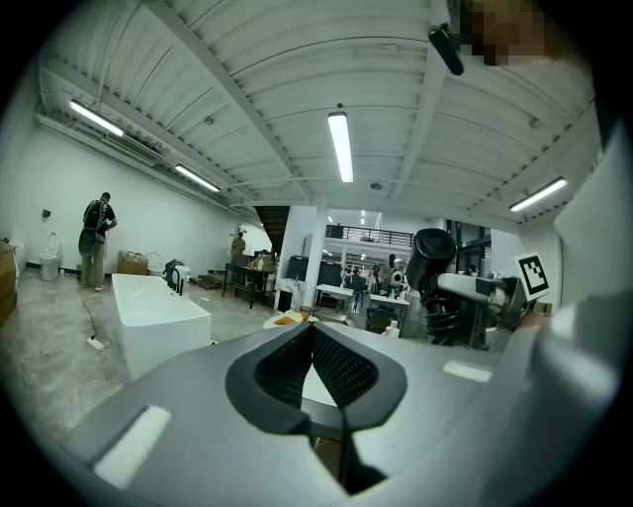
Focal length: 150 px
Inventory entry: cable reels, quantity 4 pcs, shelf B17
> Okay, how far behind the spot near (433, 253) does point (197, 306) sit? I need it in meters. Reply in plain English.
Point (197, 306) is 1.1 meters farther back.
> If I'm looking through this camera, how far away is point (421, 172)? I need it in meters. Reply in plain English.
Point (421, 172) sits about 2.0 meters away.
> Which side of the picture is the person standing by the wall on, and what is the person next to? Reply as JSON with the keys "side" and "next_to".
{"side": "left", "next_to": "wall"}
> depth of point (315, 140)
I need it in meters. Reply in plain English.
Maybe 1.9 meters.
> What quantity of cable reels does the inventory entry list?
4 pcs
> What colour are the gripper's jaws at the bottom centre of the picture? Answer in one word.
Black
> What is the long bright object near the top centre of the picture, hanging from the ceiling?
a ceiling light
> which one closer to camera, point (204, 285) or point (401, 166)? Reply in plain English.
The closer one is point (401, 166).
